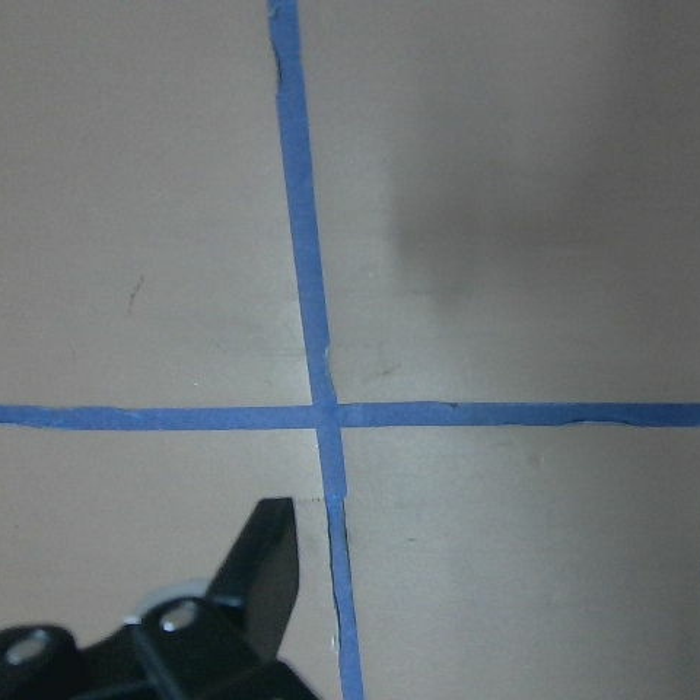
Relative to the jaws, the side-to-side position of the blue tape grid near [327, 416] is 2.5 in left.
The gripper's remaining advance to be level with the blue tape grid near [327, 416] is 4.4 in.
